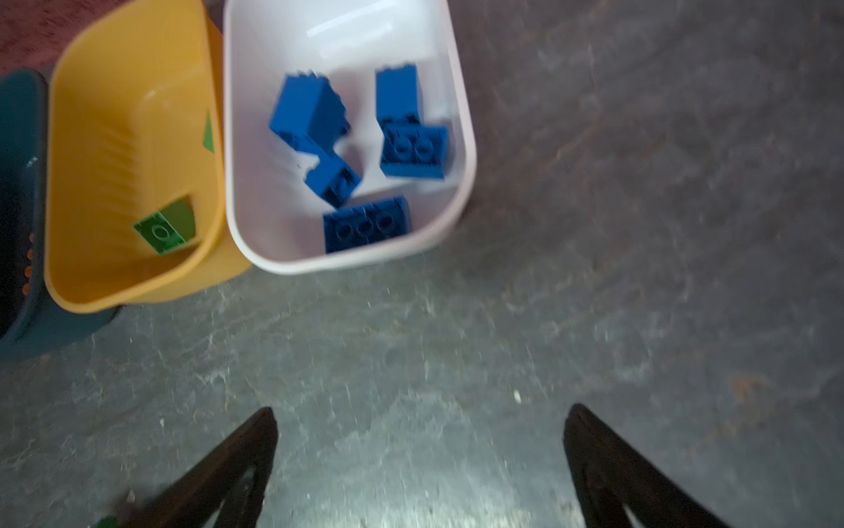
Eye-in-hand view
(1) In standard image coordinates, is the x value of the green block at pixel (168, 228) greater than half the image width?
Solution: no
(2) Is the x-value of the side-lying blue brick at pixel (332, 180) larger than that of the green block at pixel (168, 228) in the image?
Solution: yes
